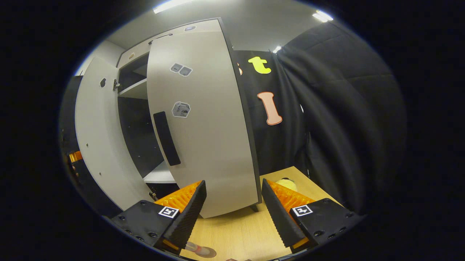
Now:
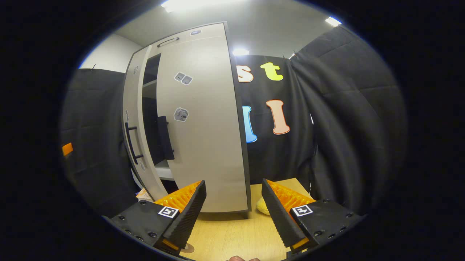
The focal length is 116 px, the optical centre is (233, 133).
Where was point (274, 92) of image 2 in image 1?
[263, 85]
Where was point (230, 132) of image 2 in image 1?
[235, 124]
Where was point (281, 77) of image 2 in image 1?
[269, 70]
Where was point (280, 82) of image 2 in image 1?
[268, 75]
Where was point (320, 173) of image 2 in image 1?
[317, 160]
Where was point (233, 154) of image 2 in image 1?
[240, 146]
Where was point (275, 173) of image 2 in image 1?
[273, 163]
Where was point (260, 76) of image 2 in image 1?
[248, 70]
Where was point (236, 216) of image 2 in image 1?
[246, 209]
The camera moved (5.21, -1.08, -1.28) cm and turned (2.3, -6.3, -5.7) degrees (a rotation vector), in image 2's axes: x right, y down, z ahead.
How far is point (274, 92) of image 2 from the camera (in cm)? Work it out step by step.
Same point in image 1: (263, 85)
Lens distortion: too large to triangulate
Depth by eye ≈ 88.4 cm
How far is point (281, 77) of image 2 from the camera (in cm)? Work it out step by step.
Same point in image 1: (269, 70)
Lens distortion: too large to triangulate
Depth by eye ≈ 91.3 cm
